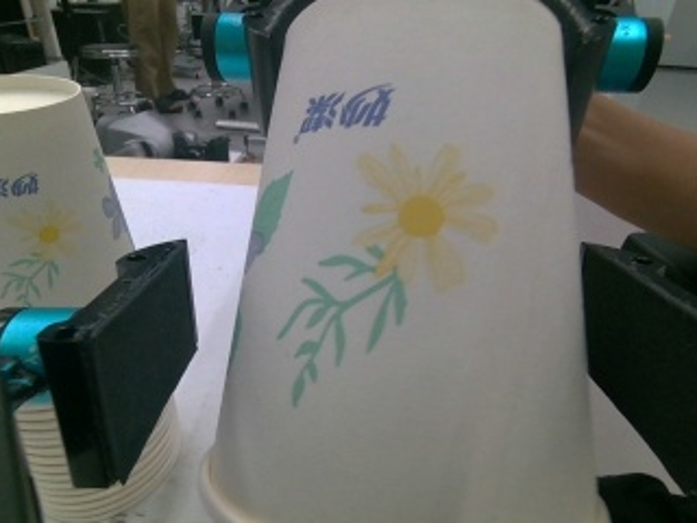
From where the picture was taken, the spot at (373,64) is about 8.0 cm away.
The z-distance from the camera to the spot at (358,445) is 6.8 cm.
Looking through the camera, the spot at (303,412) is about 7.1 cm away.
The spot at (70,44) sits 287.9 cm from the camera.
The spot at (329,201) sits 7.6 cm from the camera.
The camera's distance to the spot at (282,264) comes out to 7.7 cm.
